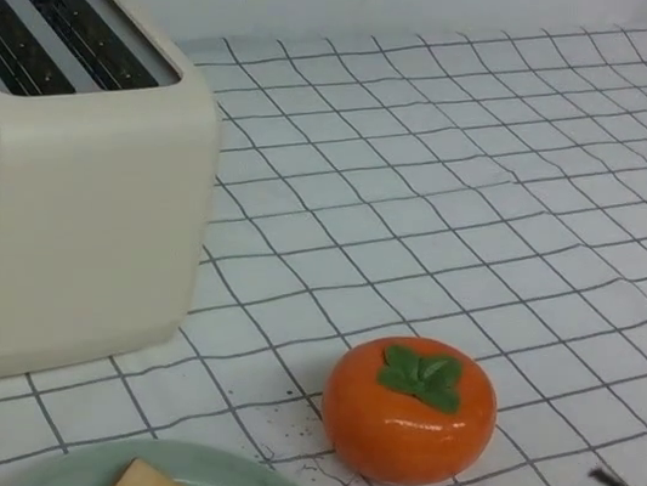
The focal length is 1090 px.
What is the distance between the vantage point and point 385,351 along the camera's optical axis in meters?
0.550

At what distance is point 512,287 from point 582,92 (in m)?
0.351

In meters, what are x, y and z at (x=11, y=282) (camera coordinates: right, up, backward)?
(-0.138, -0.017, -0.476)

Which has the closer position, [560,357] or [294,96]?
[560,357]

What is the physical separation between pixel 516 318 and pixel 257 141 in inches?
8.92

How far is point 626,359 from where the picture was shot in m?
0.705

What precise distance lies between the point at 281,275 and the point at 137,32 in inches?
8.12

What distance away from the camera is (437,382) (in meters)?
0.533

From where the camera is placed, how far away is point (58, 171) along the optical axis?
1.489 feet

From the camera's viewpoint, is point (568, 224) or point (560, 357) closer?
point (560, 357)

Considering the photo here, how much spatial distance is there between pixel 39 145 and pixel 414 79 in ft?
1.828

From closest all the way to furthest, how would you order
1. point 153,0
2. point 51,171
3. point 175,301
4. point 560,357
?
point 51,171 < point 175,301 < point 560,357 < point 153,0

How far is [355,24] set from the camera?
37.15 inches

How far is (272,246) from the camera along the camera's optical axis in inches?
27.38

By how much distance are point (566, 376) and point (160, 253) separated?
0.923ft

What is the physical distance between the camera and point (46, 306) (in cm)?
49.6

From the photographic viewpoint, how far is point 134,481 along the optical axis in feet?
1.512

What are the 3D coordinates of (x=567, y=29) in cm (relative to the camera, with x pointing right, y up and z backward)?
(23.0, 20.3, -109.6)

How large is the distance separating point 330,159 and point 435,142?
105 mm

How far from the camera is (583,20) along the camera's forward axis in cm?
109.5

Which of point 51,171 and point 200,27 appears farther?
point 200,27

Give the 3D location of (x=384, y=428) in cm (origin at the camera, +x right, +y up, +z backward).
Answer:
(2.8, -8.7, -51.9)

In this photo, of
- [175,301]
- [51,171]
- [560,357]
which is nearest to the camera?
[51,171]
